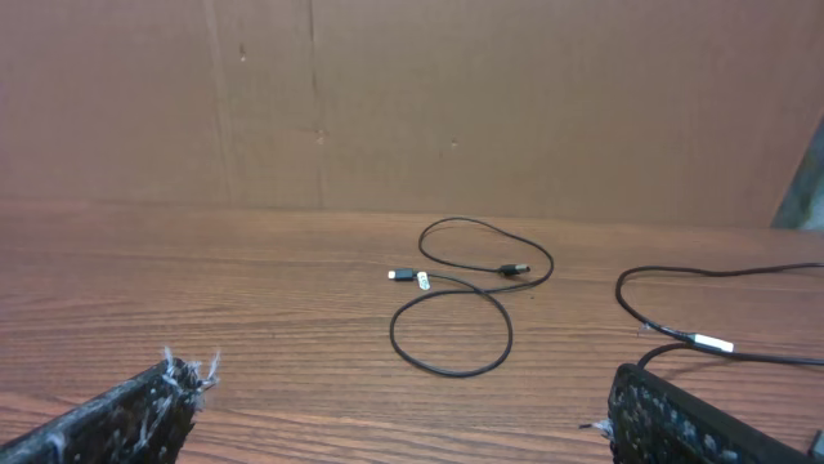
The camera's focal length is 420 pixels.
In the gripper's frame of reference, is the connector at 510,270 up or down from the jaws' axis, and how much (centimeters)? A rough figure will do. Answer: Down 17 cm.
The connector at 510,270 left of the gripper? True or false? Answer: False.
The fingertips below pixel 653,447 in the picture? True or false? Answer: False.
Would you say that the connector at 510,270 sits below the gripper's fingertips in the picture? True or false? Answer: False.
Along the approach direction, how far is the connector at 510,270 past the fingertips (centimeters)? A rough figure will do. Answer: 34 cm.
